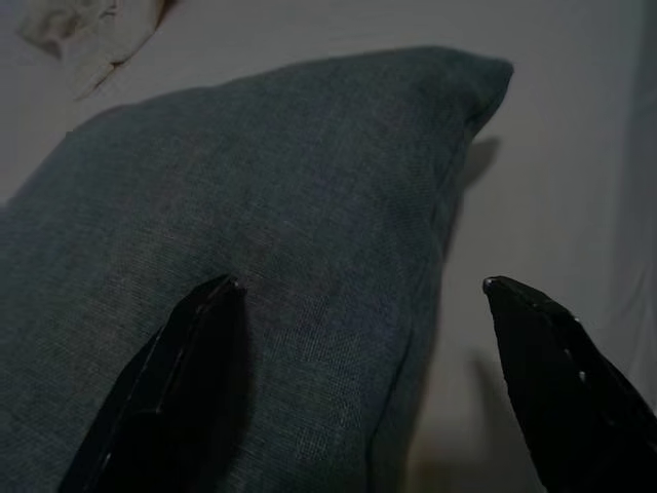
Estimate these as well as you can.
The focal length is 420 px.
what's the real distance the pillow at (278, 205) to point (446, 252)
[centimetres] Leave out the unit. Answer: 11.1
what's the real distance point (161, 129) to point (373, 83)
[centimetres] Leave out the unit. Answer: 8.9
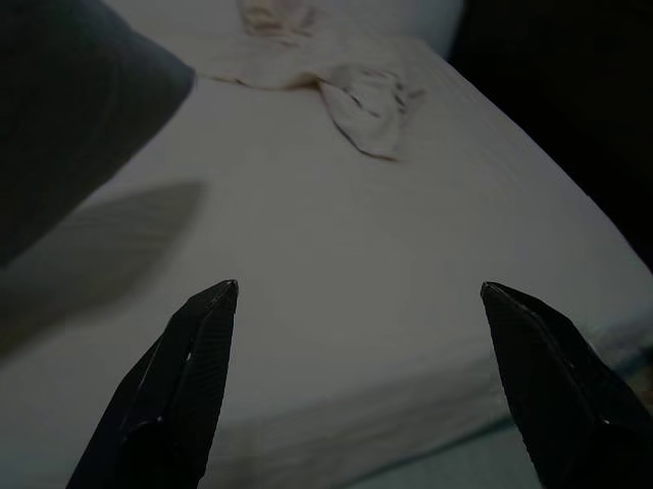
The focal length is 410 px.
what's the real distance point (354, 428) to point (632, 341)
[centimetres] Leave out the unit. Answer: 38.7
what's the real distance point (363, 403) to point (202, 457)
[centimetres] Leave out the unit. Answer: 33.6
